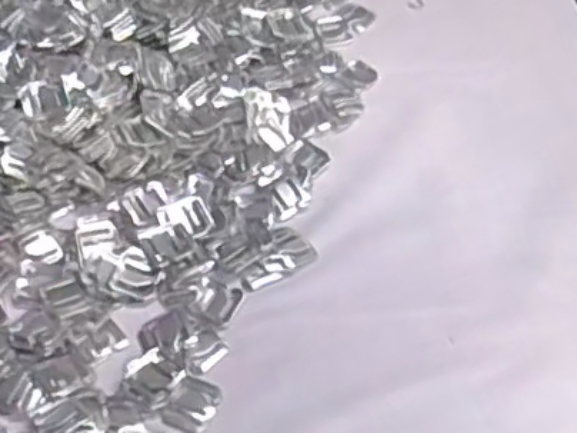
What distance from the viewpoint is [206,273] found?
1.837 feet

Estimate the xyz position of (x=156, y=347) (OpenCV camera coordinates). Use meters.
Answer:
(-0.084, 0.083, 0.517)

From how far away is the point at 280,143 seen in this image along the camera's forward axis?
25.30 inches

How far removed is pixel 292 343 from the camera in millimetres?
537

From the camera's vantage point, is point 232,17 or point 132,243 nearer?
point 132,243

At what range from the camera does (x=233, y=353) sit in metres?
0.528

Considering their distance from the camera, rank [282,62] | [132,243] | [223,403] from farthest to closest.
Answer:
[282,62] → [132,243] → [223,403]

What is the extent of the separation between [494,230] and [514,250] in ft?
0.069

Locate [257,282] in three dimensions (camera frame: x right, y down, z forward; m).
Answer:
(-0.021, 0.045, 0.562)

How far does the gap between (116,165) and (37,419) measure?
0.668ft

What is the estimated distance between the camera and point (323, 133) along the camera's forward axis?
656 mm

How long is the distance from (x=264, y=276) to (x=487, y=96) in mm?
263

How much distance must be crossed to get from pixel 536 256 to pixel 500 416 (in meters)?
0.129

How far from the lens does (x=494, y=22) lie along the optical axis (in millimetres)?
759

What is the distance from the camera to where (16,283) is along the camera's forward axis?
1.783 feet

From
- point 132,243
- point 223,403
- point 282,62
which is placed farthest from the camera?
point 282,62

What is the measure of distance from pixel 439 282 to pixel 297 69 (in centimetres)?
22.3

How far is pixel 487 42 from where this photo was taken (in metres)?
0.743

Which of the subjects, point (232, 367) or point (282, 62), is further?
point (282, 62)

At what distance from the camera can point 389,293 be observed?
1.858ft

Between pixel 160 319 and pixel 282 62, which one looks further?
pixel 282 62

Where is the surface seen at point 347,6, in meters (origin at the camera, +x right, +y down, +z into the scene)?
(0.053, -0.191, 0.763)
